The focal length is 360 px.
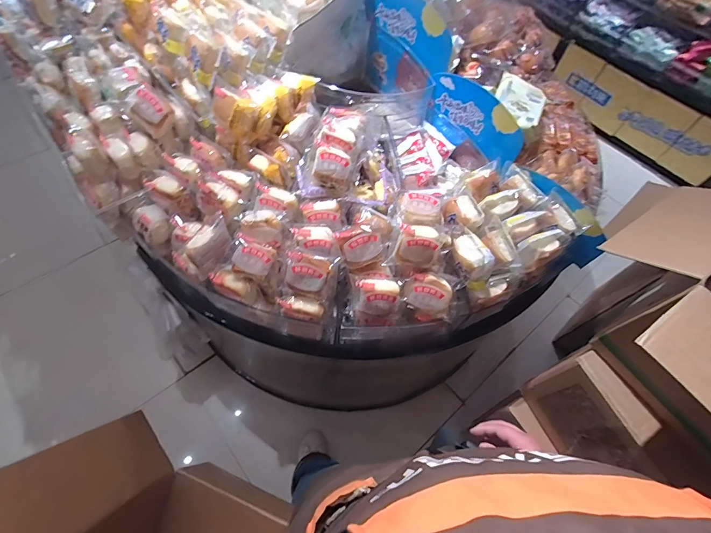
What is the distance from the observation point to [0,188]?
184.3 centimetres

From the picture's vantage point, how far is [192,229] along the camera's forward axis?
810mm

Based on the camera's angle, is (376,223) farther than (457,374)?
No

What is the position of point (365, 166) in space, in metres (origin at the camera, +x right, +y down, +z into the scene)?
(0.023, -0.233, 0.851)

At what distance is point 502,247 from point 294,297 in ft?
1.429

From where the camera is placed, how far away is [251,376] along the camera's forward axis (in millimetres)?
1430

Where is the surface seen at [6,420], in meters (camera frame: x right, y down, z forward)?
(-1.193, 0.529, 1.248)

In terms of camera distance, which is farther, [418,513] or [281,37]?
[281,37]

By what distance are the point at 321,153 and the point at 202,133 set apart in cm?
31.9

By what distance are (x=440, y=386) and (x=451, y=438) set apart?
0.704 feet

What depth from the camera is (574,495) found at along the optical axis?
261mm

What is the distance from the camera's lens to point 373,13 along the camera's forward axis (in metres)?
0.891

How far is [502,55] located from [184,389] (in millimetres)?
1531

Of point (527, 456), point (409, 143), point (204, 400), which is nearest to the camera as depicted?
point (527, 456)

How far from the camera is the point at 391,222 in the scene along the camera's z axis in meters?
0.766

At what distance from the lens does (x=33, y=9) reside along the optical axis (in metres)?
0.870

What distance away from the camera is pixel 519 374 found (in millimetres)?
1712

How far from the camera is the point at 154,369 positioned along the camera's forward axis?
4.729 feet

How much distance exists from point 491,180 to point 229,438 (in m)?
1.249

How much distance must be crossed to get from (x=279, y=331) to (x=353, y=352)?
7.03 inches

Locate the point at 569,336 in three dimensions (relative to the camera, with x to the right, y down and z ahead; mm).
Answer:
(876, 287, 1491)

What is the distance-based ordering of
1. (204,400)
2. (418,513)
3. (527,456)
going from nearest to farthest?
1. (418,513)
2. (527,456)
3. (204,400)

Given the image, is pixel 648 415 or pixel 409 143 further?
pixel 409 143
